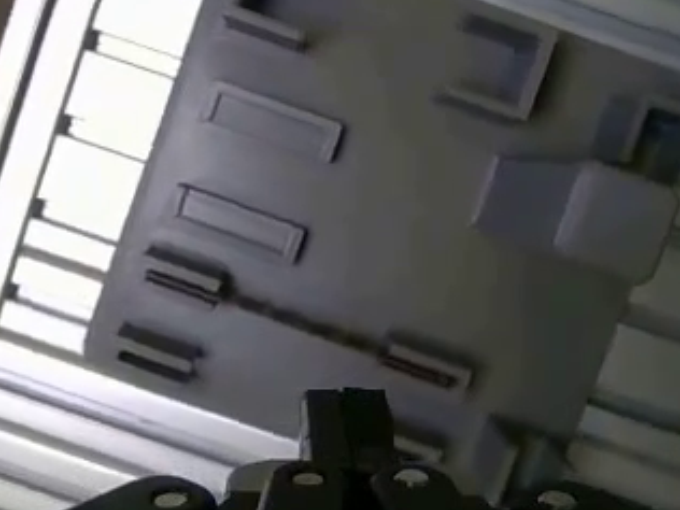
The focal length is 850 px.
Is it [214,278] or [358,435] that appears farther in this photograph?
[214,278]

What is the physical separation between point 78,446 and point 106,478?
0.019 meters

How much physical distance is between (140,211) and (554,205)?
0.185 metres

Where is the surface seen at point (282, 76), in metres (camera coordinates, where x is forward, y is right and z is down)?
(0.360, -0.025, -0.077)

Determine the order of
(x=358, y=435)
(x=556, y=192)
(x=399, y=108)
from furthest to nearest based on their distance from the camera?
(x=399, y=108)
(x=556, y=192)
(x=358, y=435)

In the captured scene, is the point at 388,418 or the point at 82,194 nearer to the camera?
the point at 388,418

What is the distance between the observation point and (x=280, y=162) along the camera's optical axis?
0.364 metres

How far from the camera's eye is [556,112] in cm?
36.8

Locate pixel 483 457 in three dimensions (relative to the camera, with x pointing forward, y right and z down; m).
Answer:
(0.372, 0.060, 0.085)

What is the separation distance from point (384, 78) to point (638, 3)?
115mm

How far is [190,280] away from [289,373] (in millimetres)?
64

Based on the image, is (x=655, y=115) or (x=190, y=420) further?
(x=190, y=420)

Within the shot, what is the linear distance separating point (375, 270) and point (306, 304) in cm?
3.3

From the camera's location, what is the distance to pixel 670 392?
39.5 centimetres

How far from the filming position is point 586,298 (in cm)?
38.1

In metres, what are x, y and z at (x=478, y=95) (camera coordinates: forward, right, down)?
(0.331, 0.054, -0.062)

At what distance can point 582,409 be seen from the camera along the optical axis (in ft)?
1.273

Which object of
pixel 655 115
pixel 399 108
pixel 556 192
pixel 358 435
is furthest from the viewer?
pixel 399 108

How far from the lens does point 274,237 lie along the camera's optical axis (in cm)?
36.1

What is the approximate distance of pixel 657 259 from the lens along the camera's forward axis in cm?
23.9

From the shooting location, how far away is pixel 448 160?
368mm

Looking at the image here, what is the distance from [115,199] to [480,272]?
163mm

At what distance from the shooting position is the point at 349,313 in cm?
37.4
